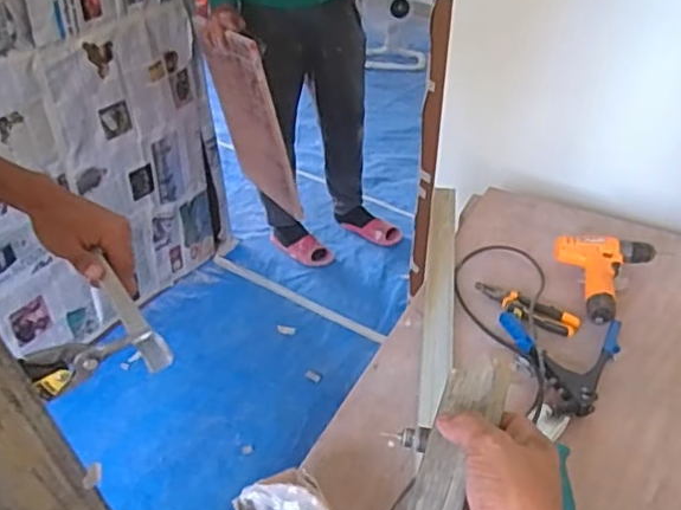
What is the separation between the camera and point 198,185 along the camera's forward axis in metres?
2.26

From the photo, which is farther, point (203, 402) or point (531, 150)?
point (203, 402)

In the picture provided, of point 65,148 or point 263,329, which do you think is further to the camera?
point 263,329

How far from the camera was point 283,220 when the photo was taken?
2.48 m

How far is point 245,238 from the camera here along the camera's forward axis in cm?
254.6

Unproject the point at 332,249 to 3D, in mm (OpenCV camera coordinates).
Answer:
(-23, -18, 2502)

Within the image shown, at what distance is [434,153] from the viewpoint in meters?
1.78

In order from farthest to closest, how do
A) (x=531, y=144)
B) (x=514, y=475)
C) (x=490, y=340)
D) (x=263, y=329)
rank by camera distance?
1. (x=263, y=329)
2. (x=531, y=144)
3. (x=490, y=340)
4. (x=514, y=475)

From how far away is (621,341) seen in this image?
115.8 centimetres

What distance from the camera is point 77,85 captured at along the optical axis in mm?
1767

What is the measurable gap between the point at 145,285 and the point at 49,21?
2.780 ft

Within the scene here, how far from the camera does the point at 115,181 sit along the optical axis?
6.502 feet

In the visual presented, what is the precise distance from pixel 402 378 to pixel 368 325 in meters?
1.12

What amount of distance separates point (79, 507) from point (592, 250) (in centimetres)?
111.0

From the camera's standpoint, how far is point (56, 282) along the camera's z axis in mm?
1914

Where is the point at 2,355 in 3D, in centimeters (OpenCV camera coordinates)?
(-11.5, 3.5, 25.4)

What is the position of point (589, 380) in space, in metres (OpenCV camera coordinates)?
(0.386, 0.194, 1.044)

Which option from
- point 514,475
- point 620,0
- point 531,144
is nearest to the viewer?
point 514,475

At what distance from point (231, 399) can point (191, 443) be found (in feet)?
0.55

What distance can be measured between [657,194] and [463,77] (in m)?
0.55

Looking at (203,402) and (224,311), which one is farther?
(224,311)

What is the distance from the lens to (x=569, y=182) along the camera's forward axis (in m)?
1.73

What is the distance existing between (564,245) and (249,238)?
1463 mm
